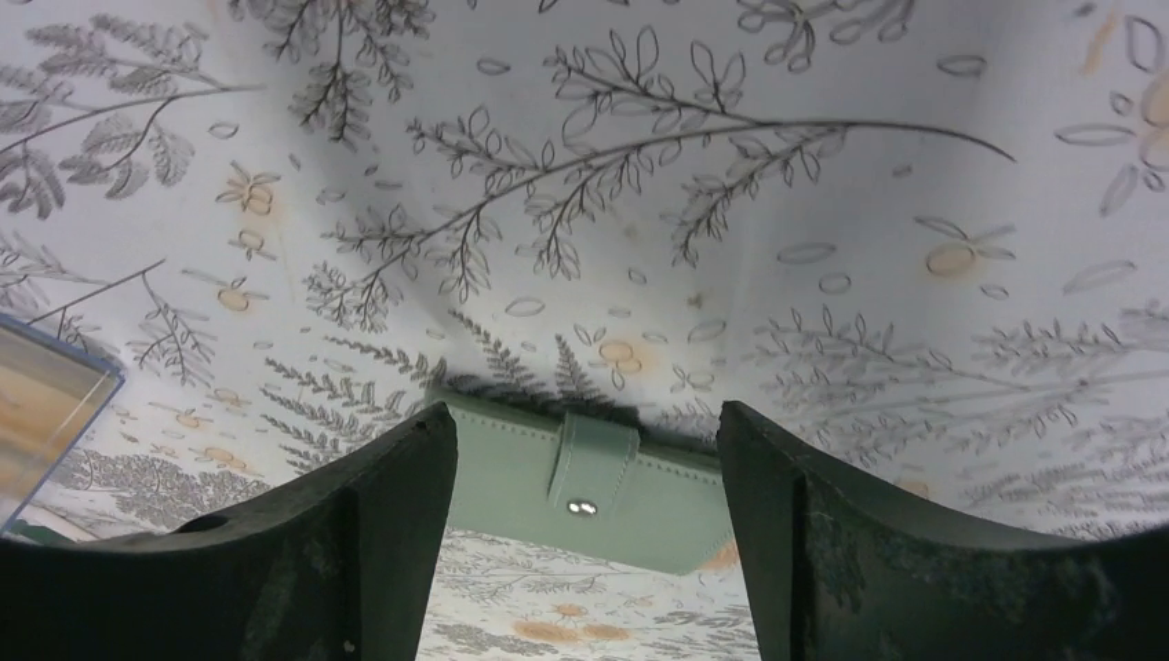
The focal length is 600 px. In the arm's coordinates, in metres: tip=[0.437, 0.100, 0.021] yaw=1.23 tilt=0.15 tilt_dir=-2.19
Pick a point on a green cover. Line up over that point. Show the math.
Green cover: at (542, 464)
Going straight down, the gripper lands at: (596, 359)
Gap right in the picture ≈ -0.015 m
Gap up in the picture ≈ -0.036 m
Picture right, in the arm's axes = (cos(yaw), sin(yaw)) = (cos(1.23), sin(1.23)) = (0.334, 0.942)
Picture up, in the arm's axes = (-sin(yaw), cos(yaw)) = (-0.942, 0.334)
Move = gap right × picture right + gap up × picture up = -0.015 × (0.334, 0.942) + (-0.036) × (-0.942, 0.334) = (0.029, -0.026) m
New position = tip + move = (0.437, 0.100) + (0.029, -0.026) = (0.466, 0.074) m
Distance to move = √(0.029² + (-0.026)²) = 0.039 m
Lined up to begin with (within 0.02 m)? 0.039 ≥ 0.02, so no
